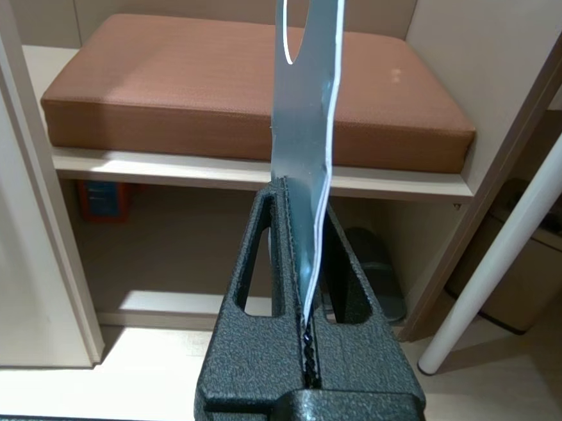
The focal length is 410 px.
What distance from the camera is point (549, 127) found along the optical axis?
2.086 ft

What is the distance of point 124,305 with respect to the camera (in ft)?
2.838

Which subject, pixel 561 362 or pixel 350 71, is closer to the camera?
pixel 350 71

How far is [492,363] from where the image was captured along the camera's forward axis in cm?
95.1

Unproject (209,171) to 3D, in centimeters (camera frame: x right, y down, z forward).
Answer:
(-11.6, -6.2, 65.9)

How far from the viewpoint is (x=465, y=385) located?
2.952ft

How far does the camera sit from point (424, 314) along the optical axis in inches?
35.12

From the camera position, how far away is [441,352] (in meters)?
0.840

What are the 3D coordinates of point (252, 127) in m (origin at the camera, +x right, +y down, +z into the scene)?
(-0.047, -0.132, 0.654)

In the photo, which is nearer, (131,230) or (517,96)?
(517,96)

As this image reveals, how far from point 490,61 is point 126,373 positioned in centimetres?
86.8

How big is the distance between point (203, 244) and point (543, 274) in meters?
0.754

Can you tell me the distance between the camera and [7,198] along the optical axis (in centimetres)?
52.7

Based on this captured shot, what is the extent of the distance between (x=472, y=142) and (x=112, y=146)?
23.21 inches

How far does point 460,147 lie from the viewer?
69.9 cm

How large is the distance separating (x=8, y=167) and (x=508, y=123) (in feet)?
2.247

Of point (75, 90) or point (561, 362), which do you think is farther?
point (561, 362)

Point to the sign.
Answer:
[303,124]
